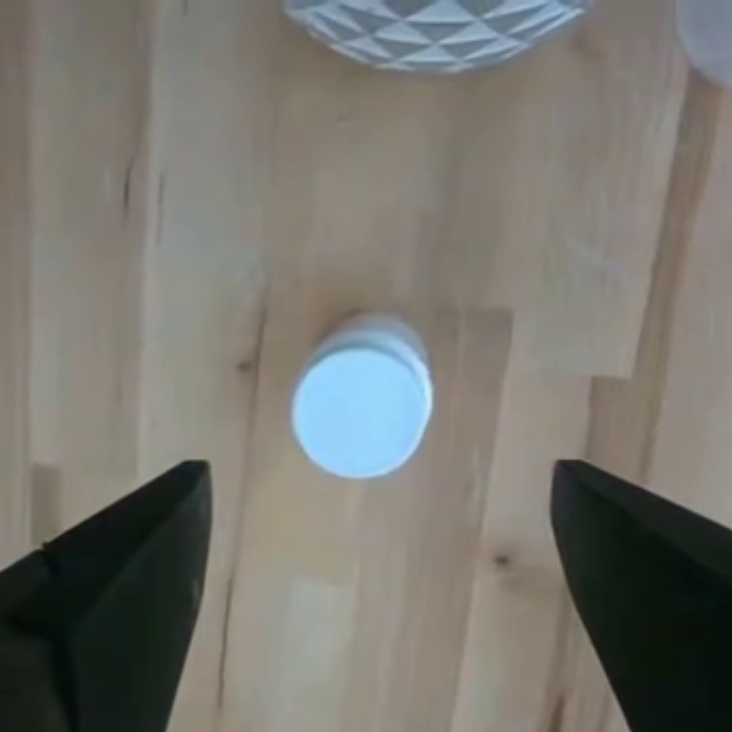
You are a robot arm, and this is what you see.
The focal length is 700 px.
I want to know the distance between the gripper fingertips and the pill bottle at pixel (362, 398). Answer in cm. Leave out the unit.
7.5
